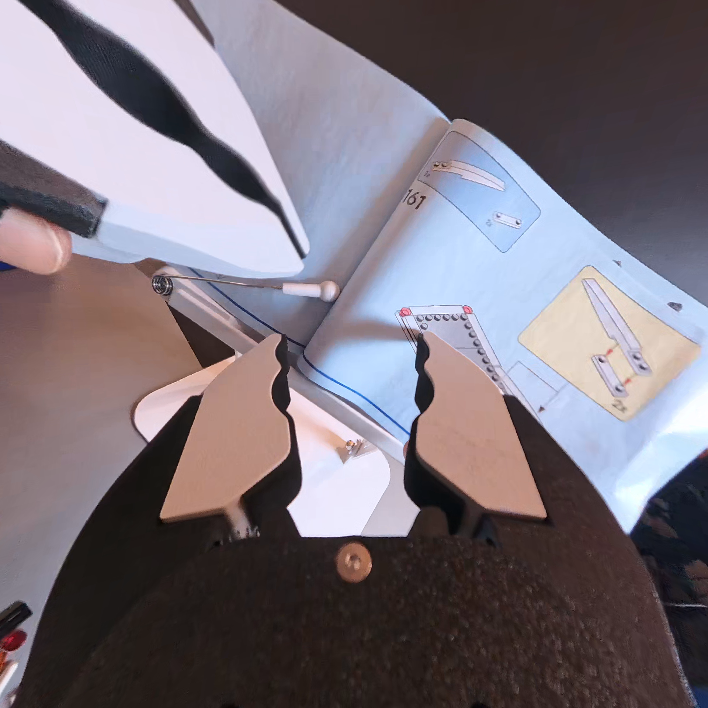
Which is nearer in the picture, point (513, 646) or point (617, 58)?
point (513, 646)

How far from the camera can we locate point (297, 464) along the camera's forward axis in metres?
0.074

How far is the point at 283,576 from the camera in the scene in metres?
0.048

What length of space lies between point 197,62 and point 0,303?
1.119 feet

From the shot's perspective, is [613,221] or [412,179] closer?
[613,221]

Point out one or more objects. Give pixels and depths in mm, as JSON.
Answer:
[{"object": "white book stand", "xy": [344, 490], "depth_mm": 294}, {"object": "open instruction booklet", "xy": [498, 291], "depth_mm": 117}]

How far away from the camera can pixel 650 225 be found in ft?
0.346

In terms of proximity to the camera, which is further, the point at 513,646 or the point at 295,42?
the point at 295,42

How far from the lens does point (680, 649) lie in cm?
129.4

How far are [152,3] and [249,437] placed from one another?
104 mm

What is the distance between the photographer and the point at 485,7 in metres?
0.119

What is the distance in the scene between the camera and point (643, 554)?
149.1 cm

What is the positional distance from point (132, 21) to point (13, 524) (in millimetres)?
267

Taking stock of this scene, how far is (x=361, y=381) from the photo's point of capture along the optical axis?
142 millimetres

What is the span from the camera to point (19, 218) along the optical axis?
6.1 cm

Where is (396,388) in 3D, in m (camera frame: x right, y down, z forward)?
(0.020, 0.016, 0.138)

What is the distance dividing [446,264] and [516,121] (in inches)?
2.45

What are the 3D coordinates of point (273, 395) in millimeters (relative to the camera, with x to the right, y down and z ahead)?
(-25, 13, 92)
